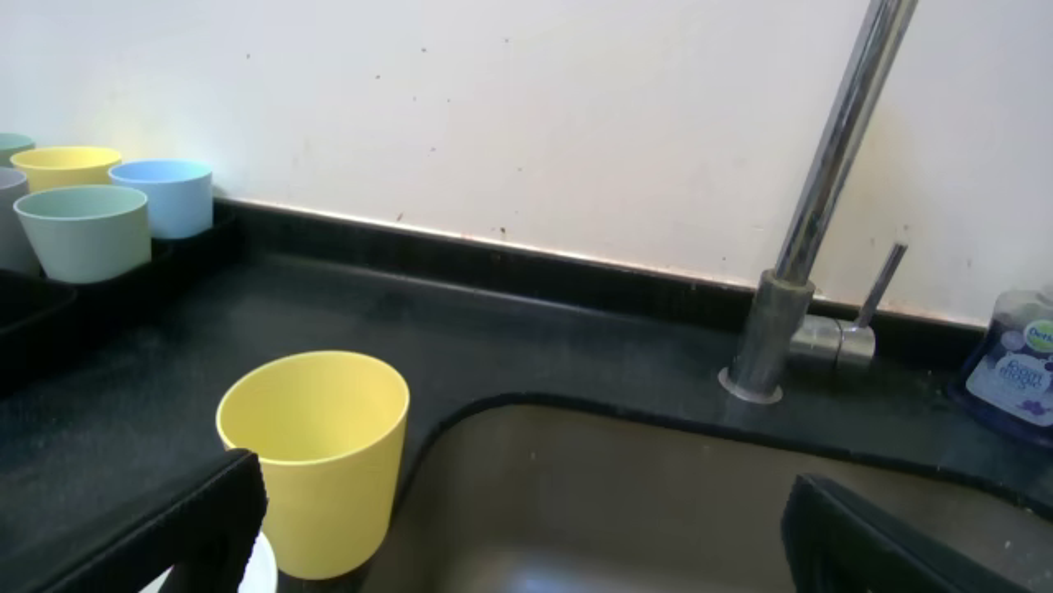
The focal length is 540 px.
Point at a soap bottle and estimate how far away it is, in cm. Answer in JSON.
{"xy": [1004, 389], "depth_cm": 40.1}
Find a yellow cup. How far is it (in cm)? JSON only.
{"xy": [316, 409], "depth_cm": 26.5}
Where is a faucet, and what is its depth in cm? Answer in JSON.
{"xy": [834, 343], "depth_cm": 37.8}
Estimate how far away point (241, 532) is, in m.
0.089
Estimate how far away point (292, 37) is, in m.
0.454
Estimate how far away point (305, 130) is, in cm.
48.8
